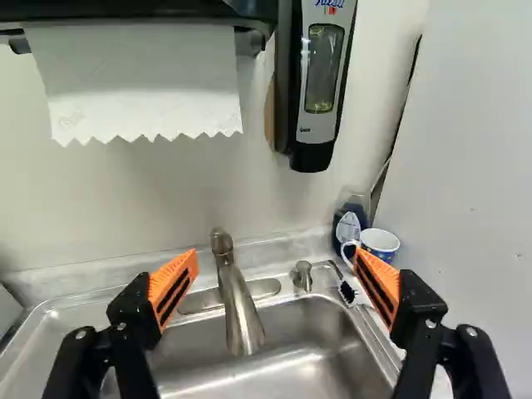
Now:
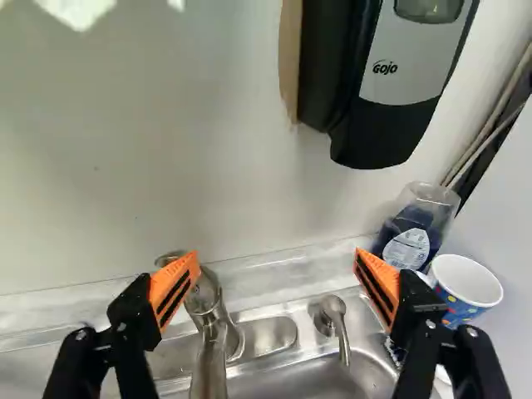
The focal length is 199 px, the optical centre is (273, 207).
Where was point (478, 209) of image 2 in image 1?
[386, 199]
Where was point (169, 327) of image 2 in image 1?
[193, 285]
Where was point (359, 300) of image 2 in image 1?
[324, 269]
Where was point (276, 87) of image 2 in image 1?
[263, 134]
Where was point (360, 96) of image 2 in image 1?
[296, 140]
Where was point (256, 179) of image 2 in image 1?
[253, 182]
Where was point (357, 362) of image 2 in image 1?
[321, 303]
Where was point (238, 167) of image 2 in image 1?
[243, 175]
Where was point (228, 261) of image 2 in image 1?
[234, 239]
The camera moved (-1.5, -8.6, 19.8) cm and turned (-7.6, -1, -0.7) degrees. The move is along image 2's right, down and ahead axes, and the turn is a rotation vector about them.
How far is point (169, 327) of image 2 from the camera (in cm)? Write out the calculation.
Match in image 1: (193, 285)
Lens distortion: small
With the camera's turn undone = (193, 285) rotated by (7.6, 1, 0.7) degrees = (199, 255)
Shift in y = 255 - 327 = -72 px
Pixels from centre = 255 - 207 = 48 px
Depth = (focal length · move down - pixels from centre · move ahead) / shift = (199 · (-8.6) - 48 · 19.8) / (-72) = (-1711.4 - 950.4) / (-72) = -2661.8 / (-72) = 37.0 cm
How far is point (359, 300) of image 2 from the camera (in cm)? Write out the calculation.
Match in image 1: (324, 269)
Lens distortion: small
With the camera's turn undone = (324, 269) rotated by (7.6, 1, 0.7) degrees = (325, 242)
Shift in y = 242 - 300 = -58 px
Pixels from centre = 242 - 207 = 35 px
Depth = (focal length · move down - pixels from centre · move ahead) / shift = (199 · (-8.6) - 35 · 19.8) / (-58) = (-1711.4 - 693) / (-58) = -2404.4 / (-58) = 41.5 cm
